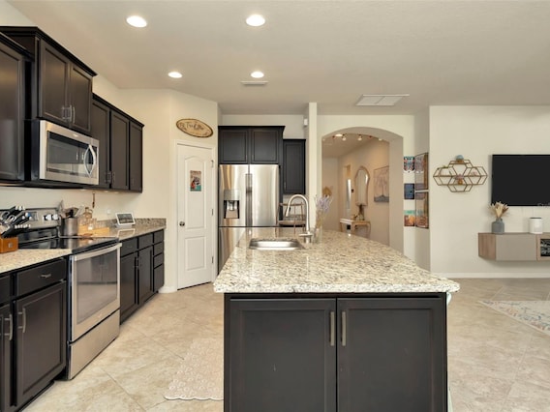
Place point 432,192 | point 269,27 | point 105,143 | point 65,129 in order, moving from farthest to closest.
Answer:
point 432,192
point 105,143
point 269,27
point 65,129

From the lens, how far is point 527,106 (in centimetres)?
541

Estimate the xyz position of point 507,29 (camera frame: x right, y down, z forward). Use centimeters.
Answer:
(201, -153, 299)

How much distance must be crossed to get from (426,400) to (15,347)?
1990mm

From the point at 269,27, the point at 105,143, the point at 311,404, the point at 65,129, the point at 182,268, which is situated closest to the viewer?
the point at 311,404

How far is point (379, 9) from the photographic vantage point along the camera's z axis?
2640 millimetres

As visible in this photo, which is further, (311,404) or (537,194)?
(537,194)

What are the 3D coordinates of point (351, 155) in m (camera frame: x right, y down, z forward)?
(2.25, -1.52, 10.10)

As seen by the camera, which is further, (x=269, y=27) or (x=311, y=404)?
(x=269, y=27)

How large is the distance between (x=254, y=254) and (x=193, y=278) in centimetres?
293

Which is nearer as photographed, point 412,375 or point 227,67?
point 412,375

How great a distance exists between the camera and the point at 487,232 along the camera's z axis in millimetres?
5394

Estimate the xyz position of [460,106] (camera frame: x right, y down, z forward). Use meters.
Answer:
(2.89, -1.55, 5.37)

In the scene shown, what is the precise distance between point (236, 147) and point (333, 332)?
4288mm

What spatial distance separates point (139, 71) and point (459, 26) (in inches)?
127

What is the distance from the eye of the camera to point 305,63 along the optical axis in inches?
142

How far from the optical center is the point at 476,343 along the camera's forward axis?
114 inches

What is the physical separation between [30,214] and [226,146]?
3.09 meters

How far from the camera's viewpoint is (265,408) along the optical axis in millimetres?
1290

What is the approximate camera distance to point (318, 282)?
1.31 metres

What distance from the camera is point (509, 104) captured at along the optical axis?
17.6 ft

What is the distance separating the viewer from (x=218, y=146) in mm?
5266

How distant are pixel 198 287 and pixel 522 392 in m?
3.55
